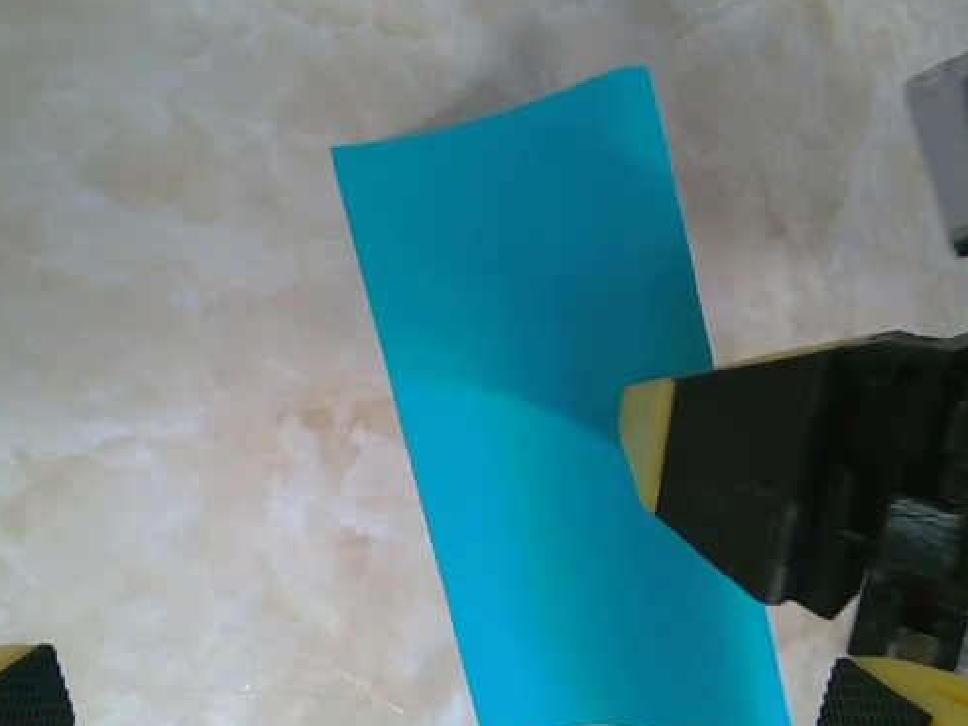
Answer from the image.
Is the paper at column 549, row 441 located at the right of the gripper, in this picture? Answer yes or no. yes
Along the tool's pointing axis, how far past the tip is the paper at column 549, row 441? 14.5 centimetres
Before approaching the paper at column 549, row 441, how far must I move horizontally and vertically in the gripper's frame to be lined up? 3.3 centimetres right, 4.4 centimetres down
